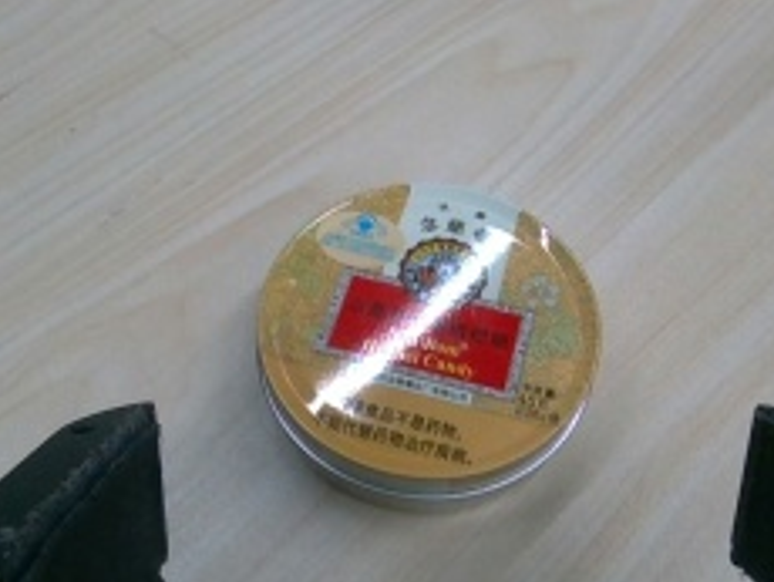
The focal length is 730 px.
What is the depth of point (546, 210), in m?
0.191
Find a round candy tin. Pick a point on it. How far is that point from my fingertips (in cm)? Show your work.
Where the fingertips would meet: pixel (453, 439), depth ≈ 11.2 cm
Round candy tin: pixel (429, 314), depth ≈ 14.9 cm
Forward = object depth − fingertip depth = 14.9 − 11.2 = 3.7 cm
Right of the fingertips ≈ -0.1 cm
Down from the fingertips ≈ -2.3 cm
Straight-line distance = √(forward² + right² + down²) = √(3.7² + (-0.1)² + (-2.3)²) = 4.4 cm
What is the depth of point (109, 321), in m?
0.176
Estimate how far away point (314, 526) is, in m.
0.154
